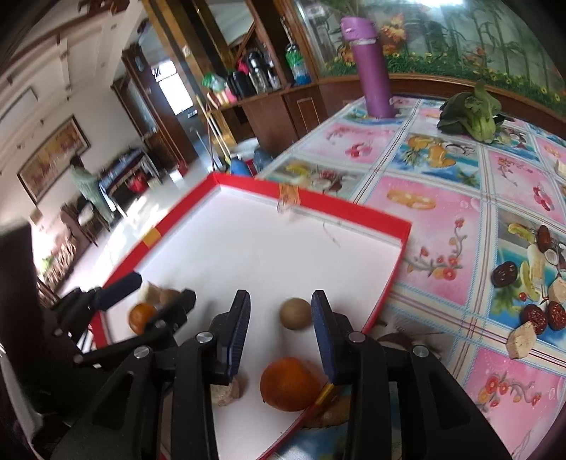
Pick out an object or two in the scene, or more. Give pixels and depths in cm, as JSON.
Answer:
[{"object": "pale chunk", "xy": [226, 391], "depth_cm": 10.8}, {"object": "purple flask", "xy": [371, 63], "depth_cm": 28.1}]

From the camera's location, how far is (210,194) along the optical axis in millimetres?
295

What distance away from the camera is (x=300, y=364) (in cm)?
10.2

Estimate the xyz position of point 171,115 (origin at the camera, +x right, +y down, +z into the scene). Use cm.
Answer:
(-173.9, -197.4, 274.0)

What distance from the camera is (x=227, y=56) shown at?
1.464 m

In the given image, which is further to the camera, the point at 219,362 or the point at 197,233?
the point at 197,233

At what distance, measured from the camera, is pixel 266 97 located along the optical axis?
1.227m

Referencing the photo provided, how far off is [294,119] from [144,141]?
3886 mm

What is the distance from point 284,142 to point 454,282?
5.074 feet

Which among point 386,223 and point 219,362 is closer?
point 219,362

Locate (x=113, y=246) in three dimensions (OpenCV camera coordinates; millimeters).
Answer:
(-2266, 92, 2331)

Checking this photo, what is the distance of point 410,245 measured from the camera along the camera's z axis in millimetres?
160

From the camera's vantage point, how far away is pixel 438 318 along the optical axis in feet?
0.369

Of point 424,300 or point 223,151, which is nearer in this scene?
point 424,300

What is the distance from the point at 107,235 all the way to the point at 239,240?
3.770 meters

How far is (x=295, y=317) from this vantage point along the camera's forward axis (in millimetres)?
135

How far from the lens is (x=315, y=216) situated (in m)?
0.209

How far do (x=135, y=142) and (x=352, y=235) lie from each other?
202.34 inches
